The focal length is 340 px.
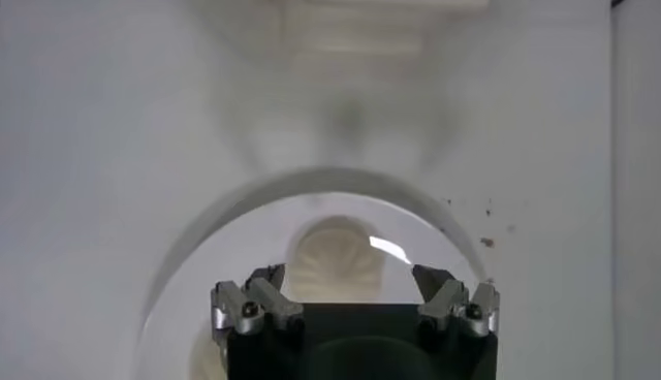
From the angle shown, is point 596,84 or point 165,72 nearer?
point 165,72

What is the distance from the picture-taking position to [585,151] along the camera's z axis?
0.34 m

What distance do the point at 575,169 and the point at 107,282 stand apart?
447 mm

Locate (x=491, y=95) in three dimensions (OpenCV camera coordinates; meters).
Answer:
(0.154, -0.094, 0.331)

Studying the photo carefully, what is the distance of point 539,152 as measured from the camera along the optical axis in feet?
1.10

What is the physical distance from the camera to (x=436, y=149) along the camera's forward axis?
1.050ft

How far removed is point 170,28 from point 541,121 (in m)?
0.36

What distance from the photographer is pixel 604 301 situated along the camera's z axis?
1.116ft

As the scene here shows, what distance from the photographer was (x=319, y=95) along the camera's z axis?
0.31 m

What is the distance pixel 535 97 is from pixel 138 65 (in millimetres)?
372

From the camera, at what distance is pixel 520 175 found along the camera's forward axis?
1.088 feet

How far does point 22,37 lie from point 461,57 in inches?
15.01

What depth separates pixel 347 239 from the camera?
0.962ft

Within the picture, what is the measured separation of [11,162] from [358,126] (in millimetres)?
286

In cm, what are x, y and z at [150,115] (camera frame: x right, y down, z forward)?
(-15.6, -6.5, 28.5)

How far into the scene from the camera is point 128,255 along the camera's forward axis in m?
0.28

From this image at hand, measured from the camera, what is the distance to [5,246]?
0.871 feet

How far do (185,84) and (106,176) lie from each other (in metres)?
0.10

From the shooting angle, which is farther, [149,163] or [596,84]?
[596,84]

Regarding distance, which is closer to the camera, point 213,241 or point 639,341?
point 213,241

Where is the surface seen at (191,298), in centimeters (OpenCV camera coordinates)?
(-11.5, 8.6, 27.0)
